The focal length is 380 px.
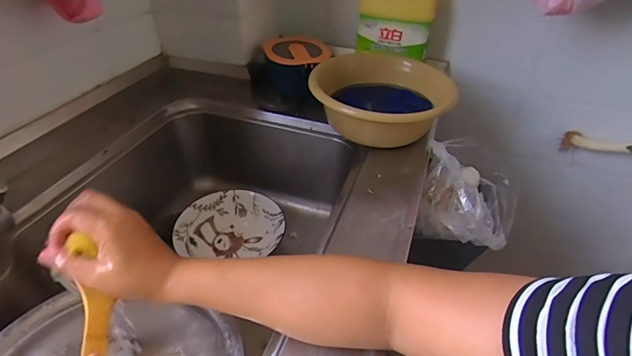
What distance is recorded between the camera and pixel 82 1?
1.738 ft

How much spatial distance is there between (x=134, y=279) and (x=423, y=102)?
545mm

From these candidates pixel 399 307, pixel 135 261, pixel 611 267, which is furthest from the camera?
pixel 611 267

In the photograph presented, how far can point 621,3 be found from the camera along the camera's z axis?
594 mm

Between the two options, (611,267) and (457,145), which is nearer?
(457,145)

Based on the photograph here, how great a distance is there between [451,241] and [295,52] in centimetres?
45.9

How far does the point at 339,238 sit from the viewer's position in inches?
20.02

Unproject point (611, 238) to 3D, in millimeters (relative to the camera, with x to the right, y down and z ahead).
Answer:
(709, 145, 922)

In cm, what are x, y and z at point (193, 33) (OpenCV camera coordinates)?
(-25.0, -29.4, 78.2)

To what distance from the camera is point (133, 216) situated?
39.0cm

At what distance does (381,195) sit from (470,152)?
0.219 metres

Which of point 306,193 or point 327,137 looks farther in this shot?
point 306,193

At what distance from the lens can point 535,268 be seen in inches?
40.12

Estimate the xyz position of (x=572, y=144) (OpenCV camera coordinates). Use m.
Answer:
(0.544, -0.071, 0.815)

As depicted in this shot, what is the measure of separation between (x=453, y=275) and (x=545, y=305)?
0.090 m

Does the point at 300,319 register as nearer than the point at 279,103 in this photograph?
Yes

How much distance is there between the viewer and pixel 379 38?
750 millimetres

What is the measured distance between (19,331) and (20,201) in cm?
19.2

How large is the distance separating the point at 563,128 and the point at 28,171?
101.6 cm

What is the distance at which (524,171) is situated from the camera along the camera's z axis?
0.914 meters

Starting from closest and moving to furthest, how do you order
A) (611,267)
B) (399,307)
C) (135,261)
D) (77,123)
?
(399,307), (135,261), (77,123), (611,267)

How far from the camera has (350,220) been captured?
528 mm

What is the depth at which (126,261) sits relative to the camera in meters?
0.365
